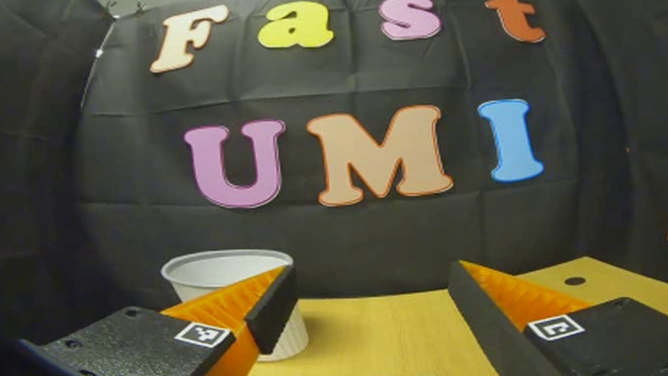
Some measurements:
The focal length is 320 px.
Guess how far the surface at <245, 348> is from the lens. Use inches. Around 3.9in.
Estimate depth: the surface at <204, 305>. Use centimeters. 11.2cm, roughly.
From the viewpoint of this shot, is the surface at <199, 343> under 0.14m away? yes
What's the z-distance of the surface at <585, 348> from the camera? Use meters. About 0.056m.
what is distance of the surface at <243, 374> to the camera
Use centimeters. The camera is 9.4cm from the surface at <243, 374>.
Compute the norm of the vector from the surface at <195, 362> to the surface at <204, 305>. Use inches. Straight line: 1.8in.
